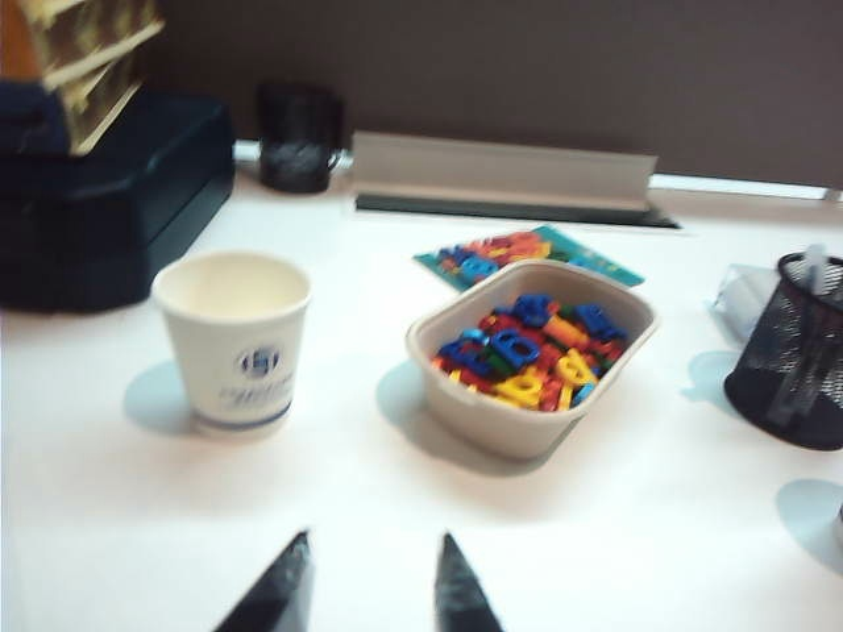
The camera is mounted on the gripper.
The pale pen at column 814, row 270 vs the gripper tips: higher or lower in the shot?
Higher

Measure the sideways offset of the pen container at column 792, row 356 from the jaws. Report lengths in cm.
Right 22.9 centimetres

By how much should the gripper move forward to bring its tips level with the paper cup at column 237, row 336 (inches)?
Approximately 6.7 inches

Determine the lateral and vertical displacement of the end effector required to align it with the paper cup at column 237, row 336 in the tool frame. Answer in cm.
Left 8.2 centimetres, down 6.2 centimetres

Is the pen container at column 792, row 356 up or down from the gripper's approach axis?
Down

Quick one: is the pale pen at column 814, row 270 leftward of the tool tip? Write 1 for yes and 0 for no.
0

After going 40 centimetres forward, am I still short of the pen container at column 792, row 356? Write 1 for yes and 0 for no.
0

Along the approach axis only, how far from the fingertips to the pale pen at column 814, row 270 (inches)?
Approximately 10.3 inches

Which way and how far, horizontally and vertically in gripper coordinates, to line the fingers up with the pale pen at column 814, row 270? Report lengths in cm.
Right 23.2 centimetres, down 6.8 centimetres

